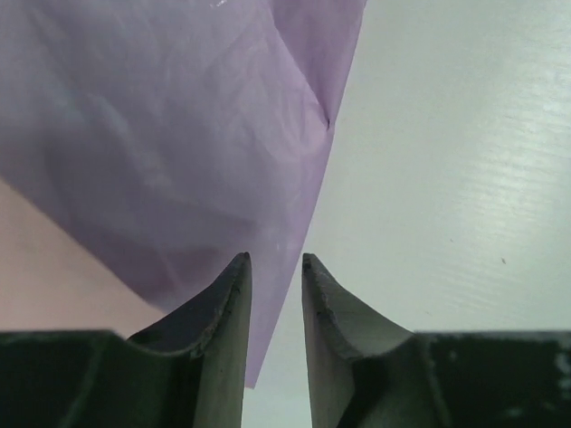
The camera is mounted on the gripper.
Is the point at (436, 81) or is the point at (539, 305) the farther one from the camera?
the point at (539, 305)
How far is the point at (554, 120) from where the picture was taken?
15.4 cm
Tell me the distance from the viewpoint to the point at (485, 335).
3.4 cm
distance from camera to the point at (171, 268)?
22.8 cm
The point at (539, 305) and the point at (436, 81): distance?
12.4 cm
